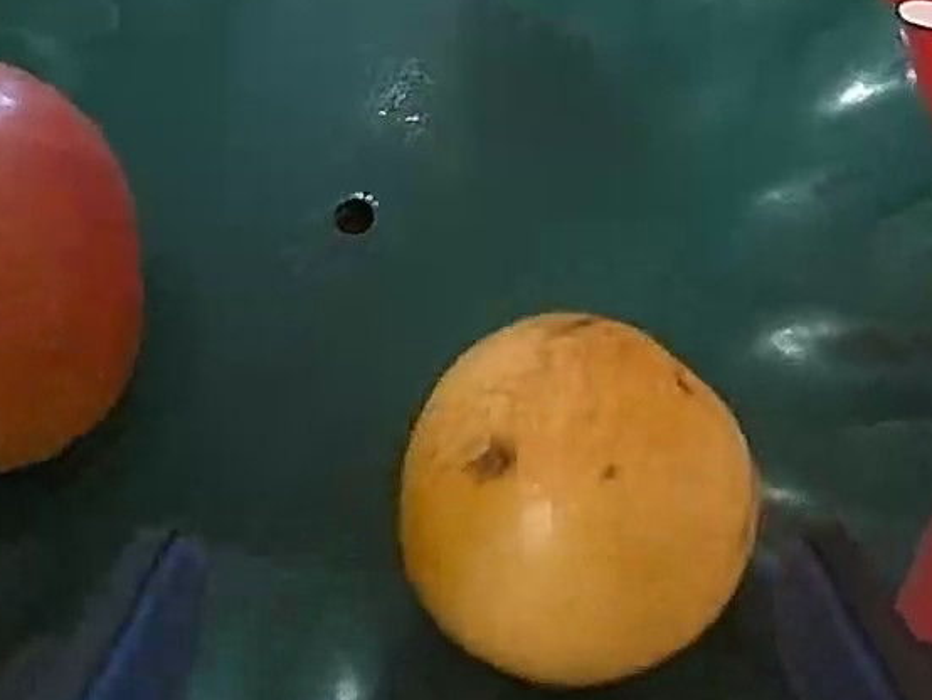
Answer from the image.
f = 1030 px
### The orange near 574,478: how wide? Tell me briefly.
It's about 5.2 centimeters across.

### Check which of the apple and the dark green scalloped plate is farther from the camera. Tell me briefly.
The dark green scalloped plate is the more distant one.

